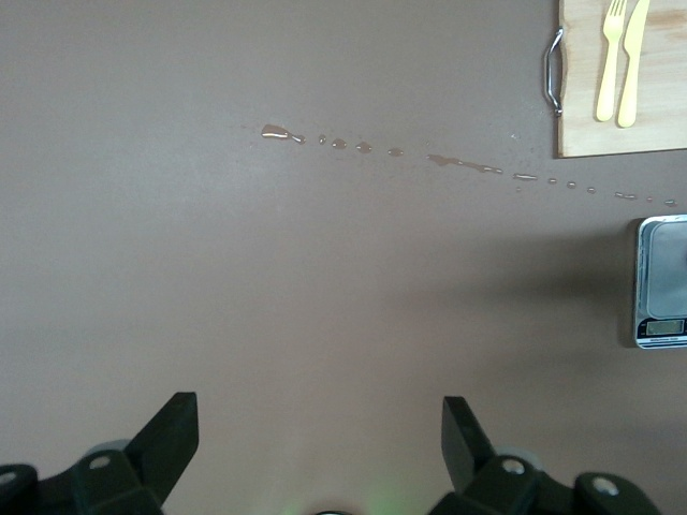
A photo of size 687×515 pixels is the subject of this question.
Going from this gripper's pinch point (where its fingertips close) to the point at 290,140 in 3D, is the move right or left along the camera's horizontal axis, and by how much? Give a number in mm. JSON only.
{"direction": "left", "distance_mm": 72}

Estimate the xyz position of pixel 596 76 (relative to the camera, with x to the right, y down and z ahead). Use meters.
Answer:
(0.346, -0.258, 0.572)

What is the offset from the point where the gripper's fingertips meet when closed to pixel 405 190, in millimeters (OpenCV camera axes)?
(97, -169, 453)

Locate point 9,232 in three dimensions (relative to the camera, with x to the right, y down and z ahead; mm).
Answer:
(-519, -46, 634)

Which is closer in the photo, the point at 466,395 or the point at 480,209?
the point at 480,209

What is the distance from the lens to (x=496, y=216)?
62.2 cm

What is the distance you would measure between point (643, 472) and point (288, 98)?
0.83 meters

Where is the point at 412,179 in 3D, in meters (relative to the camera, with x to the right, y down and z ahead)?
(0.097, -0.122, 0.615)

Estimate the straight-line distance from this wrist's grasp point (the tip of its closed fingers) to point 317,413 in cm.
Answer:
54.9

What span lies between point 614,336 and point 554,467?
242mm

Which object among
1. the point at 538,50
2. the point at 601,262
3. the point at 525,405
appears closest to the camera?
the point at 538,50

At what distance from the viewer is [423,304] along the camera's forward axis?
25.46 inches

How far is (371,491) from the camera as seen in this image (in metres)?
0.70

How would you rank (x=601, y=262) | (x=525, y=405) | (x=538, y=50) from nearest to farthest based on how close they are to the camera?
(x=538, y=50) → (x=601, y=262) → (x=525, y=405)

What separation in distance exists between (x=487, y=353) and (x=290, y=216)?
14.85 inches

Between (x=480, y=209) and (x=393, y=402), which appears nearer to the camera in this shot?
(x=480, y=209)

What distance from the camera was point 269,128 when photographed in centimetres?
60.4

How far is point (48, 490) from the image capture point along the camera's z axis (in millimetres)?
101

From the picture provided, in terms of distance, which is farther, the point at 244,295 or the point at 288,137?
the point at 244,295

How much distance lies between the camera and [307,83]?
0.59 metres

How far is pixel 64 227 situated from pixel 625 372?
2.981 ft

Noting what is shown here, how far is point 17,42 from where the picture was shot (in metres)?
0.59

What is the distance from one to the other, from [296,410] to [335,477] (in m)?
0.14

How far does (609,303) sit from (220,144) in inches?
25.19

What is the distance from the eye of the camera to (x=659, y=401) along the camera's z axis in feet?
2.19

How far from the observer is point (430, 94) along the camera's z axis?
1.946 feet

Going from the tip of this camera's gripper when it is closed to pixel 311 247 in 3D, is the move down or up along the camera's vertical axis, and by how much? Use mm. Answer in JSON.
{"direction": "up", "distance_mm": 85}
